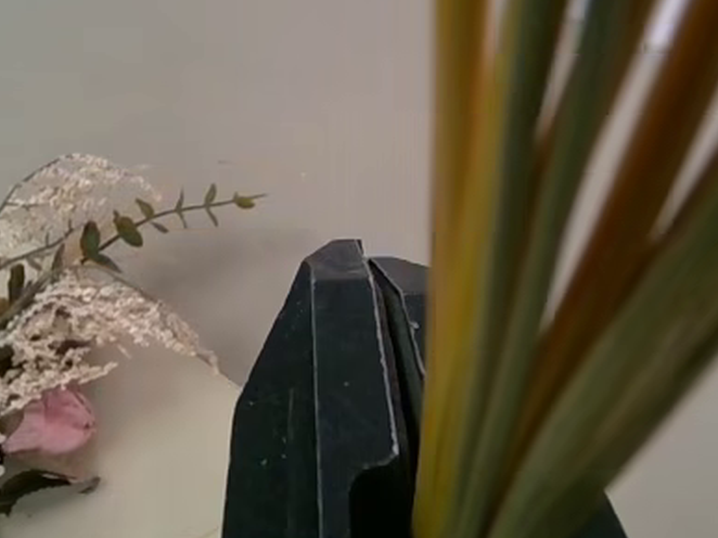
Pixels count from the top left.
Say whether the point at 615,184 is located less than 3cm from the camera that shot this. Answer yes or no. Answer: no
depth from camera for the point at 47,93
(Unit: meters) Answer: about 0.516m
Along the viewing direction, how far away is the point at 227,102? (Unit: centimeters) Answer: about 52.1cm
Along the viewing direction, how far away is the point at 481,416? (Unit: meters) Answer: about 0.071m
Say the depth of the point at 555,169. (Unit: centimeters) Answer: about 6.8cm
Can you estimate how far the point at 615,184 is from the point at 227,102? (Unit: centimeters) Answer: about 47.7cm
